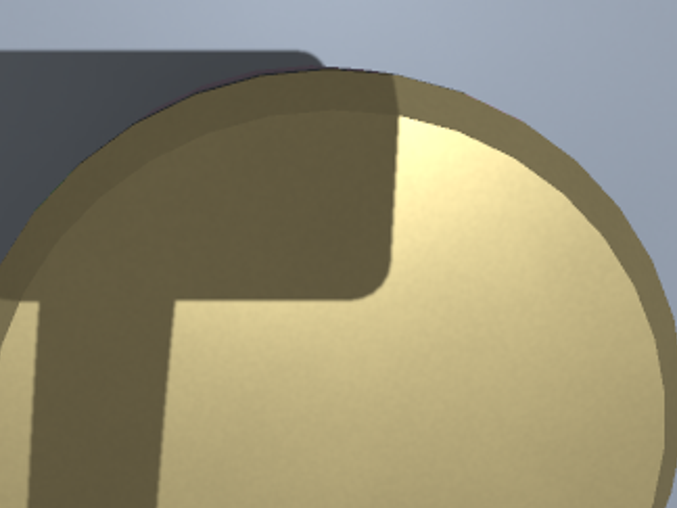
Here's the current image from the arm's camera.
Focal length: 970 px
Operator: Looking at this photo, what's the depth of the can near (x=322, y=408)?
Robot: The depth is 10.9 cm.
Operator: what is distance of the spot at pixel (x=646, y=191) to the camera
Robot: 14.4 cm.
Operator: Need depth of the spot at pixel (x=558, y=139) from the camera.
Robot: Roughly 14.1 cm.
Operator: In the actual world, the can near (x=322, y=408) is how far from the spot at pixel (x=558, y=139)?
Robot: I get 5.7 cm.
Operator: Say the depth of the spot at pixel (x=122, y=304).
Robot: About 10.4 cm.
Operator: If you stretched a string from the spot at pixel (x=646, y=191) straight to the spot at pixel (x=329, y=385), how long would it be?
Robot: Just about 6.2 cm.
